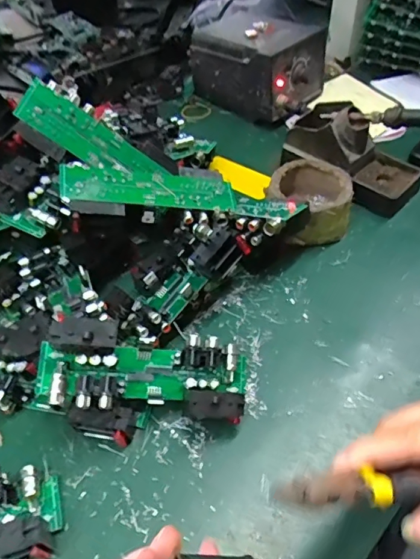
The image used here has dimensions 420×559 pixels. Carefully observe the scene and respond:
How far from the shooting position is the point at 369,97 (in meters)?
0.654

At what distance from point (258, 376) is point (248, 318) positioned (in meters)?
0.060

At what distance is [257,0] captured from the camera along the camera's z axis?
75.3 centimetres

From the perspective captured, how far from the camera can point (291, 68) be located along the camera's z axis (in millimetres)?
581

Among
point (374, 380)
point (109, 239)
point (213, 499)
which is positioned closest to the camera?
point (213, 499)

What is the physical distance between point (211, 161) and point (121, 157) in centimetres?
14.4

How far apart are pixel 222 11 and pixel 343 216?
18.75 inches

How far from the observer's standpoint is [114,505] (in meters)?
0.306

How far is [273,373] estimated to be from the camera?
1.196 ft

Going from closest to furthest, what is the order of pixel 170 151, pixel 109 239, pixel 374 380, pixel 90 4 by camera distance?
pixel 374 380 → pixel 109 239 → pixel 170 151 → pixel 90 4

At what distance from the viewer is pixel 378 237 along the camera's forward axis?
467 mm

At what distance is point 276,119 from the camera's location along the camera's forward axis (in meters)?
0.603

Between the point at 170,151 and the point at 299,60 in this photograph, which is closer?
the point at 170,151

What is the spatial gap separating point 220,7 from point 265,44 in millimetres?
250

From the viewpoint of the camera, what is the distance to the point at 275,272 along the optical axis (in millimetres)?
440

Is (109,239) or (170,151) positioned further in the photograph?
(170,151)

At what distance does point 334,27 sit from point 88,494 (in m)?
0.701

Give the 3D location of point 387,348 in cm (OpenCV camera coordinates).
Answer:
(15.0, 5.9, 37.1)

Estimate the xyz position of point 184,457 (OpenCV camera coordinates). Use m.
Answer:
(-0.018, 0.128, 0.325)

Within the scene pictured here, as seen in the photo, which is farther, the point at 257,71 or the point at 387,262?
the point at 257,71

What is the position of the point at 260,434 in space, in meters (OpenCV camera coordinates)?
(0.038, 0.116, 0.333)

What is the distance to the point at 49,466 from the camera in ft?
1.071

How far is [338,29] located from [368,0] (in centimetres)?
5.4
